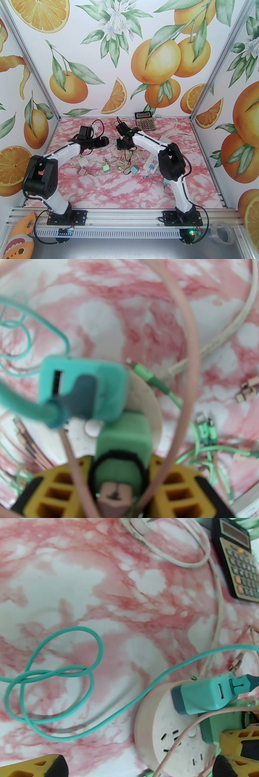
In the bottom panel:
The approach depth from the fingertips to the round socket seen at x=163, y=727 is about 2.6 inches.
Centering the tool tip on the round socket seen at x=163, y=727 calls for a sideways translation of 1.2 inches to the right.
